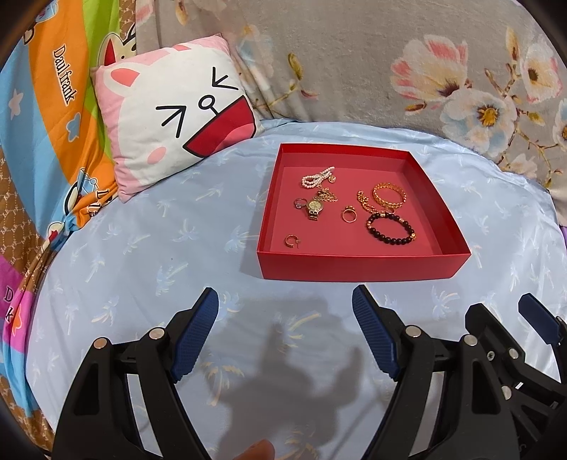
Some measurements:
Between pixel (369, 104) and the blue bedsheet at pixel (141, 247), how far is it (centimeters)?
About 53.9 centimeters
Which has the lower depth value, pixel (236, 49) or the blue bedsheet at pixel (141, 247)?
The blue bedsheet at pixel (141, 247)
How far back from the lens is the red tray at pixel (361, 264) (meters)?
About 0.198 meters
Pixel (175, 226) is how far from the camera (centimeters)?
About 29.8 centimeters
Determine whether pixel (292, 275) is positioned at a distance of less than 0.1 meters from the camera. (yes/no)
No
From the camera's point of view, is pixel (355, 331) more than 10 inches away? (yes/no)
No
